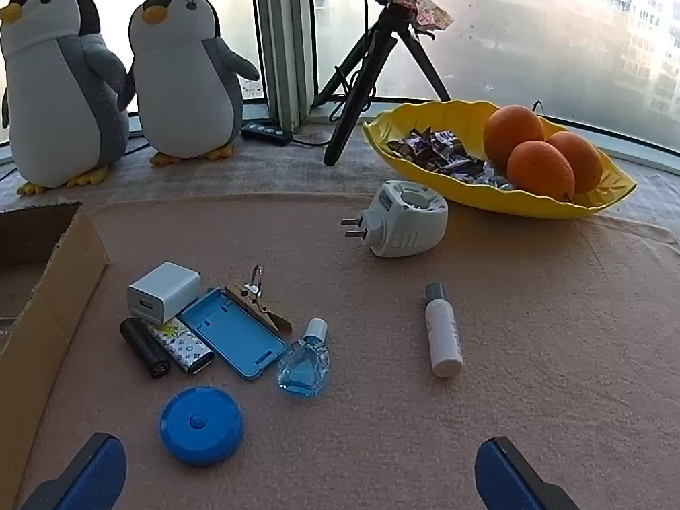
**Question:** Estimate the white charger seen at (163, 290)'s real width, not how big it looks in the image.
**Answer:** Just about 54 millimeters.

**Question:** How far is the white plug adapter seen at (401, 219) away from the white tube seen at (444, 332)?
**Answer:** Roughly 90 millimeters.

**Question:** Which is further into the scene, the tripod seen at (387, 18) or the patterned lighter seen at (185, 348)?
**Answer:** Looks like the tripod.

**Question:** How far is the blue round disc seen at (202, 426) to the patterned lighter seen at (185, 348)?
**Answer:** I'd say 61 millimeters.

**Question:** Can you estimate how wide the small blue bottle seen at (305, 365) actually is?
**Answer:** Approximately 28 millimeters.

